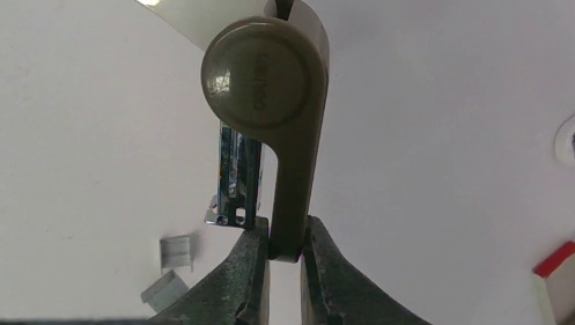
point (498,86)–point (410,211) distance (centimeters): 8.4
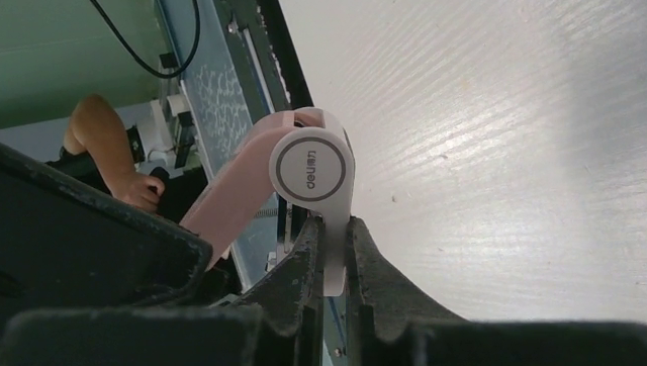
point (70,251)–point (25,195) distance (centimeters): 1.4
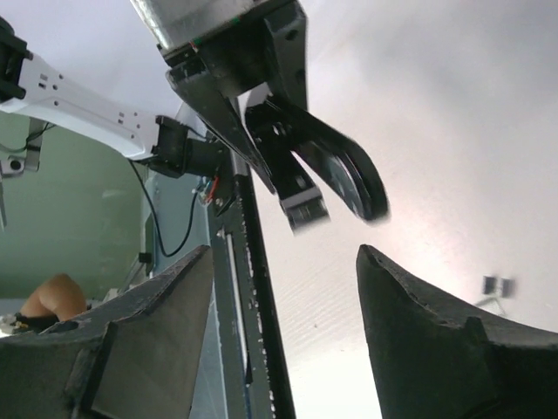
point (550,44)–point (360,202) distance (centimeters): 21.3
